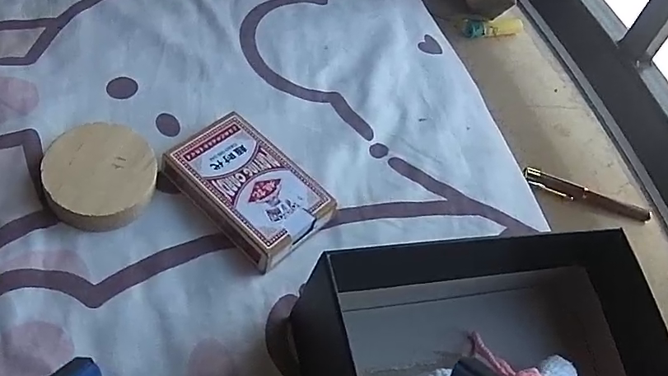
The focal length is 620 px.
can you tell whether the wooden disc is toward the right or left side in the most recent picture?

Left

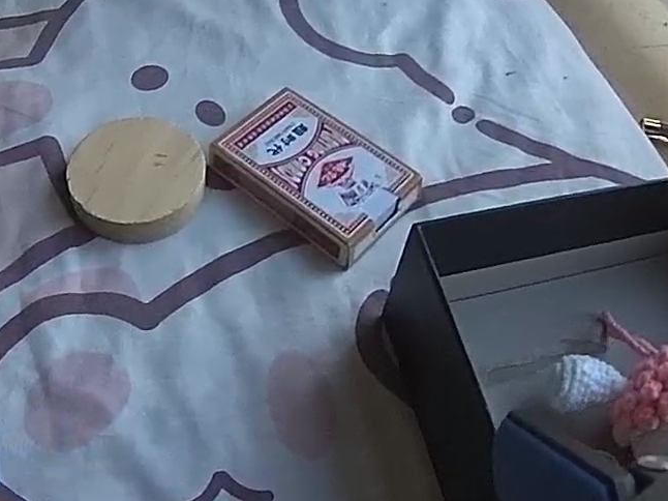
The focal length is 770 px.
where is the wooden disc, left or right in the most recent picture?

Left

